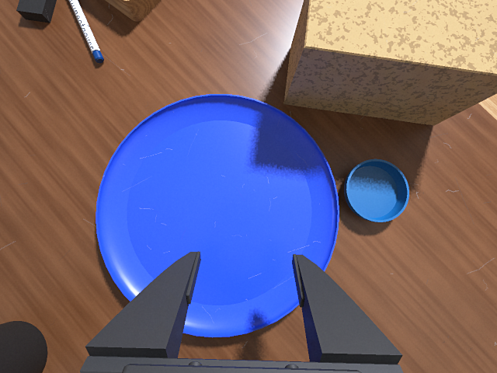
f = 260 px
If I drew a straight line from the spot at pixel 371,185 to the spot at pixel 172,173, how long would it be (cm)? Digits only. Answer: 16.5
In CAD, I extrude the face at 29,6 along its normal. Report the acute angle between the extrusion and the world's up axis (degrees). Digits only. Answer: 0
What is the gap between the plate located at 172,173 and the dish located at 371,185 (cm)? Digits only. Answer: 0.8
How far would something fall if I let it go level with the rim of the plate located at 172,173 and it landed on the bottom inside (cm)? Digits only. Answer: 1.0
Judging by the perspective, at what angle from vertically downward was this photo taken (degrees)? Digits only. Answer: 9
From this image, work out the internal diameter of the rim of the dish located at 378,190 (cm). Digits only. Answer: 4.7
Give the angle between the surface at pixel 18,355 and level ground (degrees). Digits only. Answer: 83
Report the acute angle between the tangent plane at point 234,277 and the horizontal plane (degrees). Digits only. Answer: 0
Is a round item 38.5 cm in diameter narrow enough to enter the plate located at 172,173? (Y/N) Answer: N
